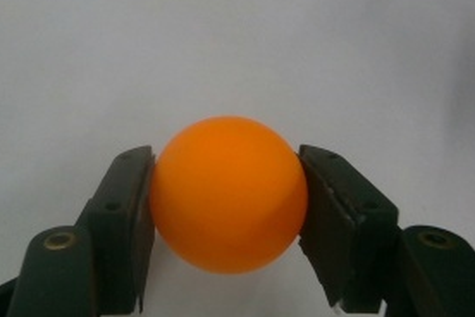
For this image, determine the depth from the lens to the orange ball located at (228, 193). Its depth is about 2.8 inches.
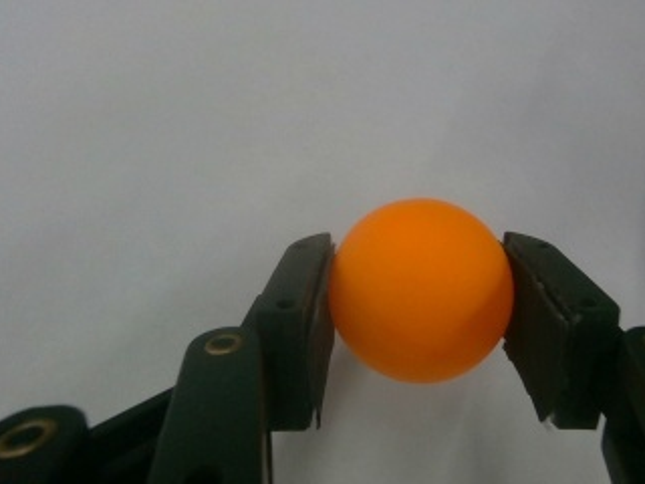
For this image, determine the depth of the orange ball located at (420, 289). Its depth is about 2.9 inches.
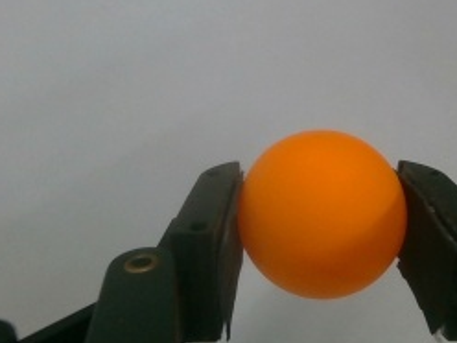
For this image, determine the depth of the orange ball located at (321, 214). Its depth is about 2.9 inches.
